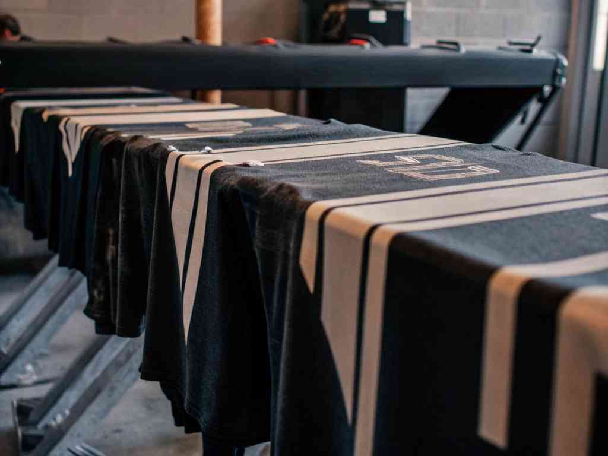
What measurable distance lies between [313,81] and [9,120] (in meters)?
1.10

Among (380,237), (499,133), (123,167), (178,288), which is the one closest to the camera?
(380,237)

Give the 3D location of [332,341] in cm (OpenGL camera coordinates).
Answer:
(2, -9, -59)

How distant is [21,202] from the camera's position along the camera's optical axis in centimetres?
177

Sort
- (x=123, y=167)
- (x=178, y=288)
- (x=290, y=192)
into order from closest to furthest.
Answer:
(x=290, y=192), (x=178, y=288), (x=123, y=167)

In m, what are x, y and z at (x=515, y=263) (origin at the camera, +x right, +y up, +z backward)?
(0.13, -0.02, -0.48)

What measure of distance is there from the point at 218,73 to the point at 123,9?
50.8 inches

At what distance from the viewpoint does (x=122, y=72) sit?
2.33 m

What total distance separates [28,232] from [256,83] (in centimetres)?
142

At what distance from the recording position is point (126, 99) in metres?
1.96

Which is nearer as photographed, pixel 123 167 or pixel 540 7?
pixel 123 167

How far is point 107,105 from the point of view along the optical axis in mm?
1752

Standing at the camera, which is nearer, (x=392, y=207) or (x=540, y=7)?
(x=392, y=207)

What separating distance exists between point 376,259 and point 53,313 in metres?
1.56

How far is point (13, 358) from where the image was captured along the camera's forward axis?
207cm

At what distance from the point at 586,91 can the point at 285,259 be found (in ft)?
15.2

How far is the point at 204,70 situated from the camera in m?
2.46

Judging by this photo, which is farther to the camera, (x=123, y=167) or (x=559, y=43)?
(x=559, y=43)

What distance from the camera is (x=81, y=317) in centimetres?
277

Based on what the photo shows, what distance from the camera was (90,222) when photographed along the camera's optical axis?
1217mm

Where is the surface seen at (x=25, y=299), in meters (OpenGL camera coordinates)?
(-0.80, -0.21, -2.16)

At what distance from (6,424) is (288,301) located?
5.31ft

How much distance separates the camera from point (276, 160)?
3.01ft
